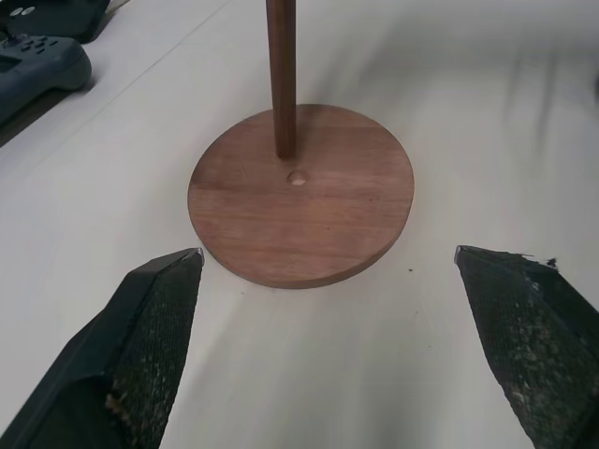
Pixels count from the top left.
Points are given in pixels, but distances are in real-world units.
Query: I'd like to know the distance between pixel (58, 112) and pixel (395, 170).
Result: 28.7 cm
Query: Which one is farther, camera-wise: pixel (365, 318) or pixel (167, 303)?
Result: Pixel (365, 318)
Query: Would you say pixel (58, 112) lies more than 49 cm from where the camera is? True or false?
Result: False
Query: Is it pixel (249, 144) or pixel (271, 423) that's closer to the camera?
Result: Pixel (271, 423)
Query: How far away does pixel (395, 170) sit from the point where this was shot?
Result: 22.4 cm
Query: What's the camera depth reading for pixel (259, 317)?
Result: 19.1 cm
